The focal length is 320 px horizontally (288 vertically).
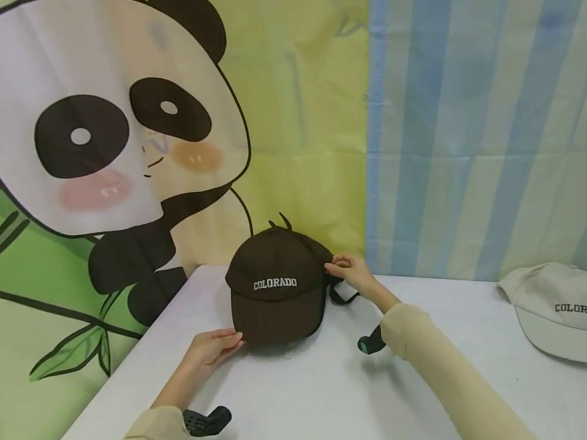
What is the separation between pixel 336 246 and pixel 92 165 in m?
0.472

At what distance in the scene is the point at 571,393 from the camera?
17.66 inches

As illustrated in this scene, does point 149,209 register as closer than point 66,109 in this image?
No

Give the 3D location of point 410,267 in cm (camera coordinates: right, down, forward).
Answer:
(26.2, 11.8, 70.1)

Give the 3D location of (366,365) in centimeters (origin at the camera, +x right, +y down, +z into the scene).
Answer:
(12.6, 27.8, 54.6)

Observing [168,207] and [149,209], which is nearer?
[149,209]

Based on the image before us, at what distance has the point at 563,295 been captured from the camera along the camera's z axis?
542 millimetres

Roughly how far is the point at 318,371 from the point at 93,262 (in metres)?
0.435

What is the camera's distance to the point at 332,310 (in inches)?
25.91

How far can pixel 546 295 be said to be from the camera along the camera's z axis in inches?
22.29

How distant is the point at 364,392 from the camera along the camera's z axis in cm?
50.8

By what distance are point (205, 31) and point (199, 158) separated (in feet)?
0.813

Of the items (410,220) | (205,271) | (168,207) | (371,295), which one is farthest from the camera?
(205,271)

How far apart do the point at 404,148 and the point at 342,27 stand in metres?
0.235

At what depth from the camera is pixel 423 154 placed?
0.551 meters

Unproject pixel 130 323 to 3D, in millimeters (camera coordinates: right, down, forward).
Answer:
(-306, 219, 669)

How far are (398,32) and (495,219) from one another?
16.60 inches

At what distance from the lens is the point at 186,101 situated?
62.1 centimetres

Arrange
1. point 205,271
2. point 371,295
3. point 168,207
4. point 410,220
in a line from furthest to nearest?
point 205,271, point 168,207, point 410,220, point 371,295

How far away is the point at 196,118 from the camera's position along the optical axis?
63.0cm

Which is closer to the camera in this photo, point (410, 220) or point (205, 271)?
point (410, 220)

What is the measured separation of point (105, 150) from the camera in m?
0.554

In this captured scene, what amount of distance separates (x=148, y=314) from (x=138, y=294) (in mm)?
54
